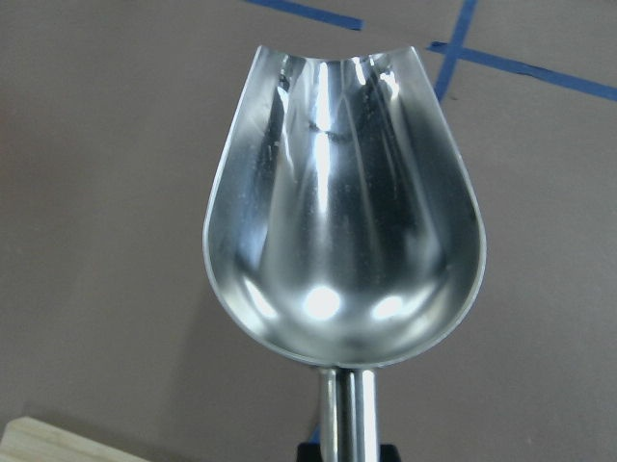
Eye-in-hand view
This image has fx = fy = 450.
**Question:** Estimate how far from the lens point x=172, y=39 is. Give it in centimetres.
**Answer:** Close to 35.8 centimetres.

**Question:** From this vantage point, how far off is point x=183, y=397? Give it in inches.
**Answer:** The depth is 11.8 inches.

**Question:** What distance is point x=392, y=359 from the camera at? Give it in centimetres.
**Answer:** That's 12.7 centimetres.

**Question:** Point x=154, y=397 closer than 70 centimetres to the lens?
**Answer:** yes

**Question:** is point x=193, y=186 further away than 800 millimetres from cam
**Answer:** no

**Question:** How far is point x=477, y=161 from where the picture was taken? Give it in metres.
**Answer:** Depth: 0.314 metres.

